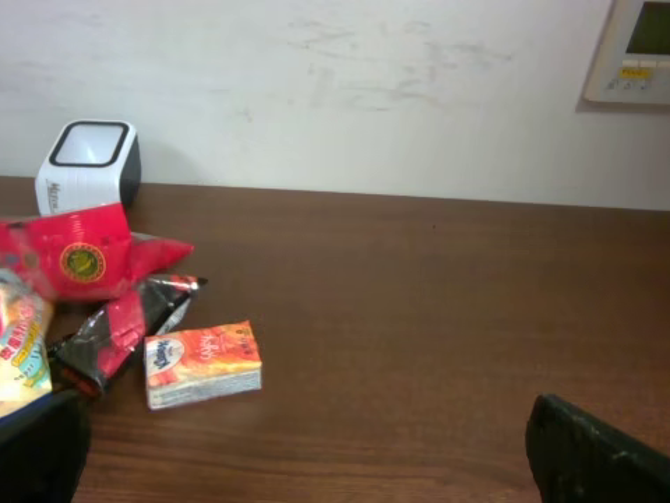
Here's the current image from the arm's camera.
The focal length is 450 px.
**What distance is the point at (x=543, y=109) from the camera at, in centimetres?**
60.1 cm.

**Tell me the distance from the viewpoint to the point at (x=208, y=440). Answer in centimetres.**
27.5 cm.

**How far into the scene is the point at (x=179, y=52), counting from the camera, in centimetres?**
53.8 cm.

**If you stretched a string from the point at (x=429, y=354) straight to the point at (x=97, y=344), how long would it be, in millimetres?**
246 mm.

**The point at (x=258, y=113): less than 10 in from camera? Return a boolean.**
False

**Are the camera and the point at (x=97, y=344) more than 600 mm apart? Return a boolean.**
False

